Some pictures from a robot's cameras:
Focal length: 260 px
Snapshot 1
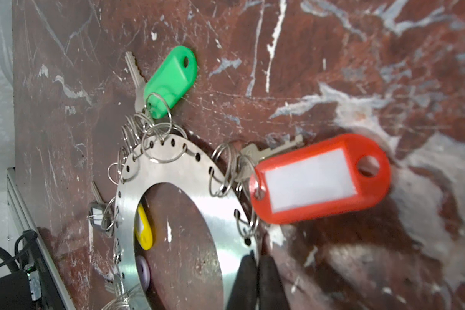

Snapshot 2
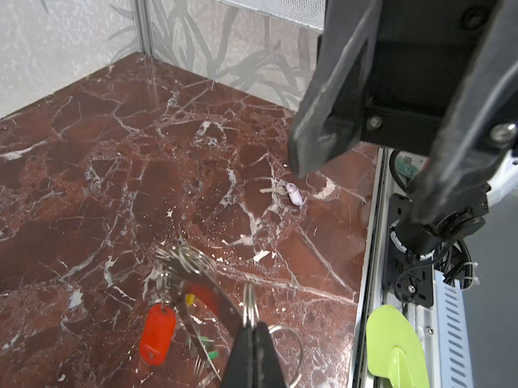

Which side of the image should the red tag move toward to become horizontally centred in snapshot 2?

Right

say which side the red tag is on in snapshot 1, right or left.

Right

